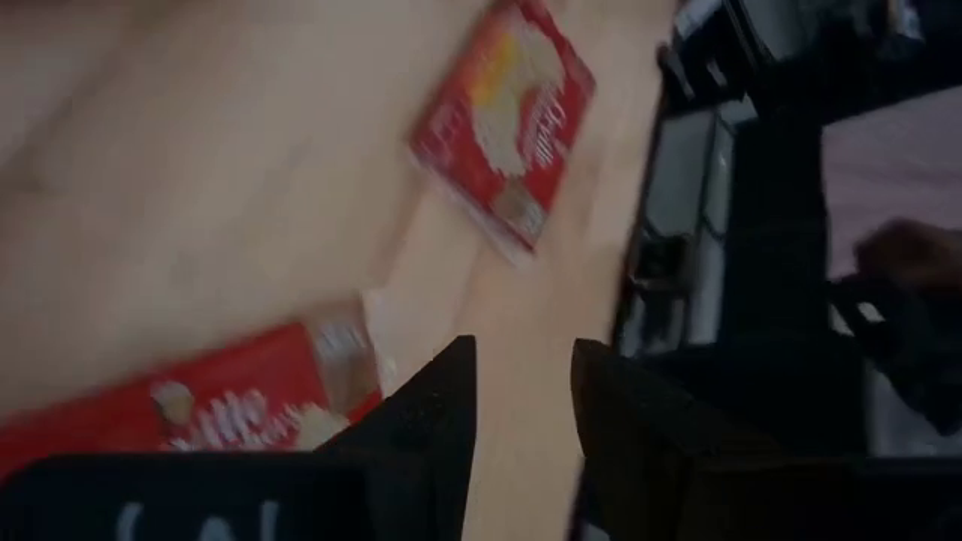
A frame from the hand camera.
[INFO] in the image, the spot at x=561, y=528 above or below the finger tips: below
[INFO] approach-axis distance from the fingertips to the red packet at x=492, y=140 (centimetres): 20.0
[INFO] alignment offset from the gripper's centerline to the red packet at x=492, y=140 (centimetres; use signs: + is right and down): (-0.6, -3.2)
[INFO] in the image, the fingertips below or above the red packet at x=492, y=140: below
